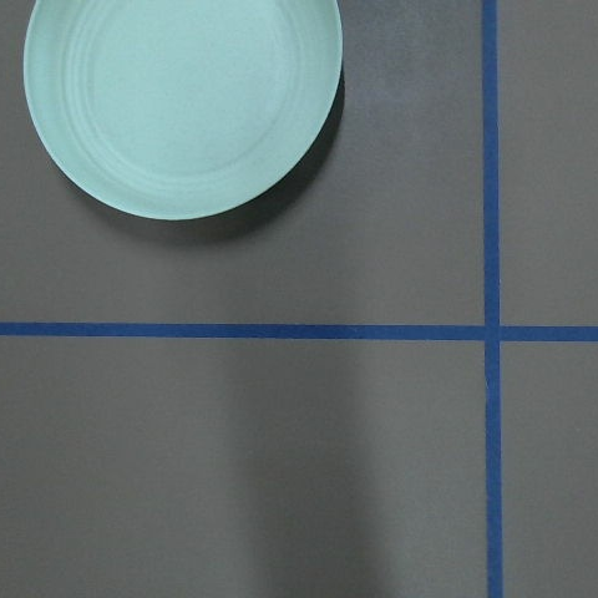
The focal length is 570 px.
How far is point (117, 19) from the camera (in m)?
0.43
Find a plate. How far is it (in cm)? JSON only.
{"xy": [173, 106], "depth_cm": 42.2}
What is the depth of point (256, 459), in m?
0.41
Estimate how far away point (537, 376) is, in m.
0.39
